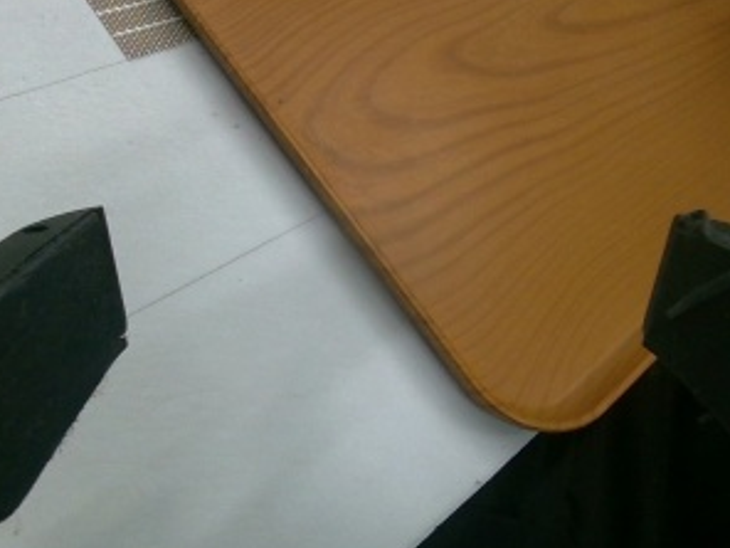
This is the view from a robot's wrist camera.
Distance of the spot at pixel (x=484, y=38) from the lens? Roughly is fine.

26 cm

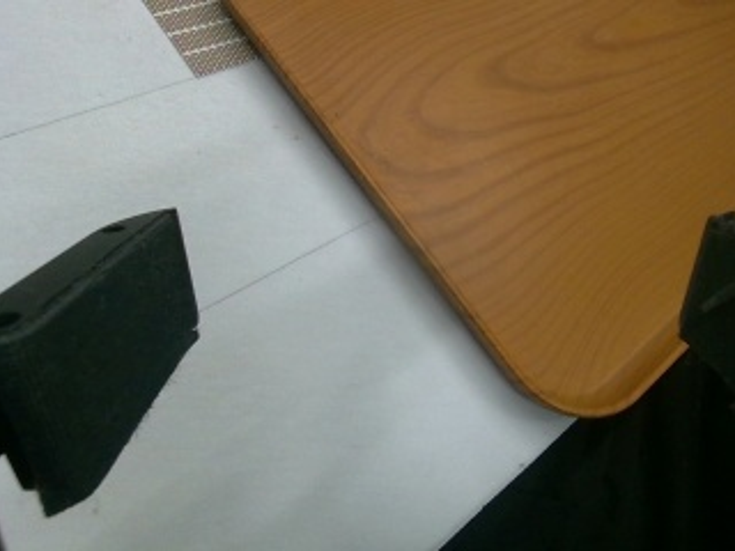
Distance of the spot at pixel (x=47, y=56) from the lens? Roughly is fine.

20 cm

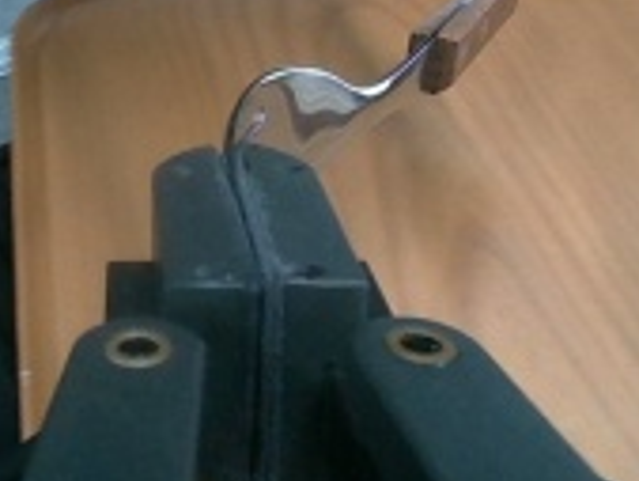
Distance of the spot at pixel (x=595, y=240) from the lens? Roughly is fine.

27 cm

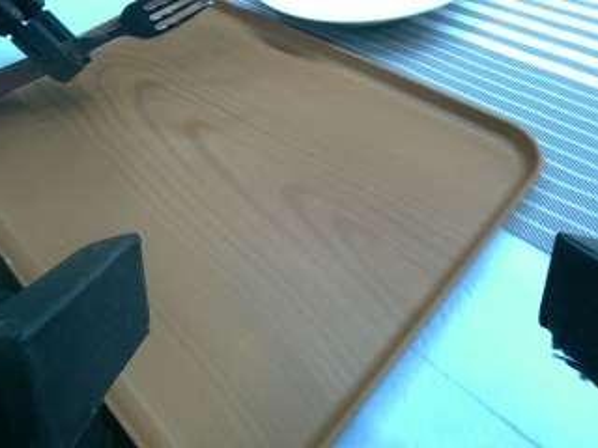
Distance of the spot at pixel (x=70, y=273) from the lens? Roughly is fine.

7 cm

